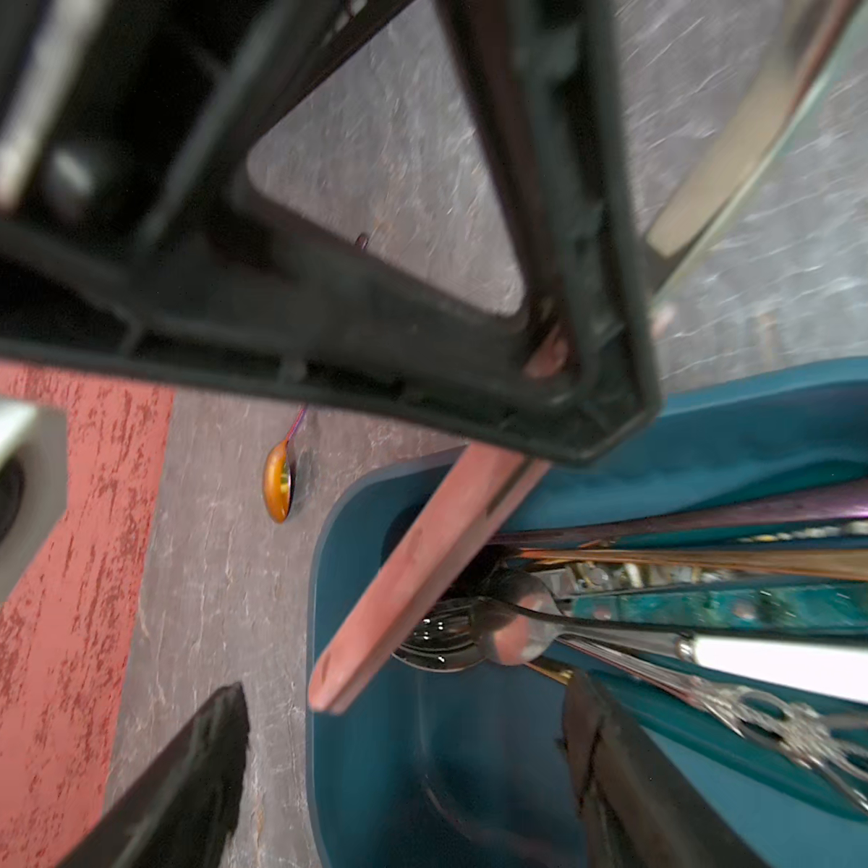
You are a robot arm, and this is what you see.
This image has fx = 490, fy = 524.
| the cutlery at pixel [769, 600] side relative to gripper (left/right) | Right. |
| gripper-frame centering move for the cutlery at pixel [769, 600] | Right by 0.118 metres / down by 0.030 metres. |
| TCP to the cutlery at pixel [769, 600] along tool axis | 0.056 metres. |
